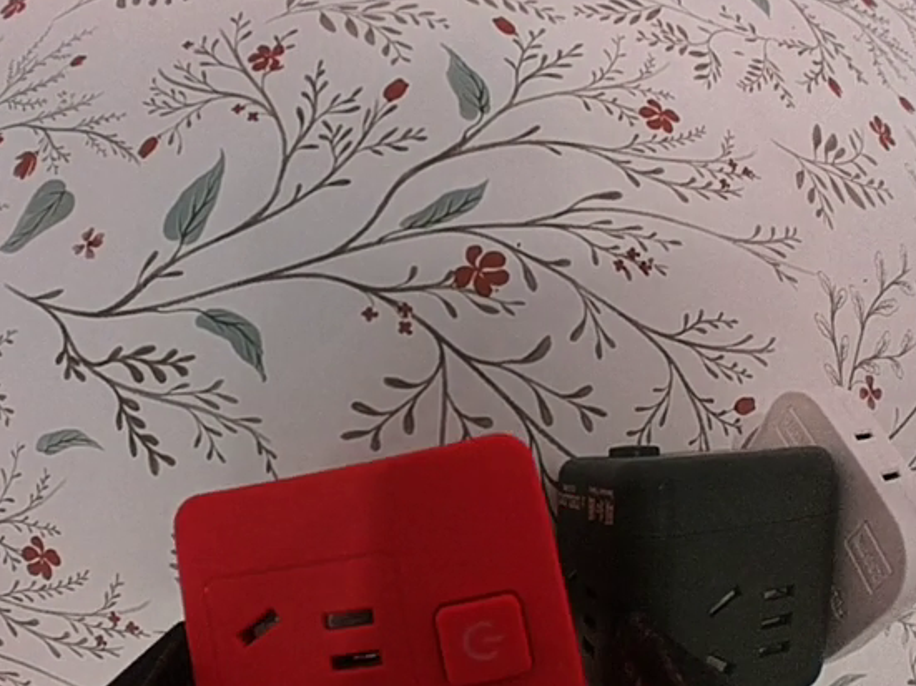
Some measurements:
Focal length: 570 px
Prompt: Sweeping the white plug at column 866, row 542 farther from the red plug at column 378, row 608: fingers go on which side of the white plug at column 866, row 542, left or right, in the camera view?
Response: left

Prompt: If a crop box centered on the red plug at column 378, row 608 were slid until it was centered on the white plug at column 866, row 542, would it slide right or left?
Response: right

